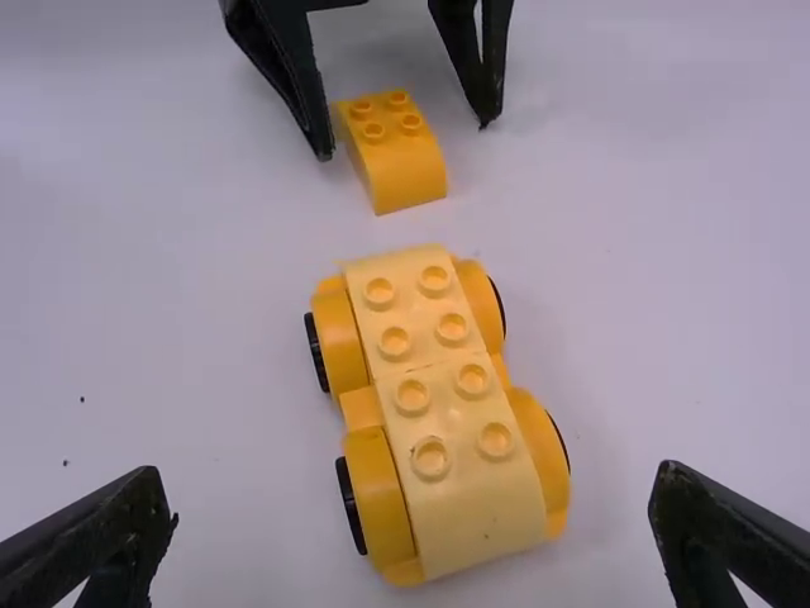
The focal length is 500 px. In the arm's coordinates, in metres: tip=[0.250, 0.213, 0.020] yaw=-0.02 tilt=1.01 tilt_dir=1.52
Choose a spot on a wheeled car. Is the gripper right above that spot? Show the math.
Wheeled car: at (437, 419)
Where the gripper would land: (406, 512)
Gap right in the image ≈ 0.008 m
Gap up in the image ≈ 0.021 m
Image right, in the arm's axes = (cos(yaw), sin(yaw)) = (cos(-0.02), sin(-0.02)) = (1.000, -0.020)
Image up, in the arm's axes = (-sin(yaw), cos(yaw)) = (0.020, 1.000)
Move = gap right · image right + gap up · image up = 0.008 · (1.000, -0.020) + 0.021 · (0.020, 1.000) = (0.008, 0.021) m
New position = tip + move = (0.250, 0.213) + (0.008, 0.021) = (0.258, 0.234) m
Distance to move = √(0.008² + 0.021²) = 0.022 m
Lined up (within 0.02 m)? 0.022 ≥ 0.02, so no
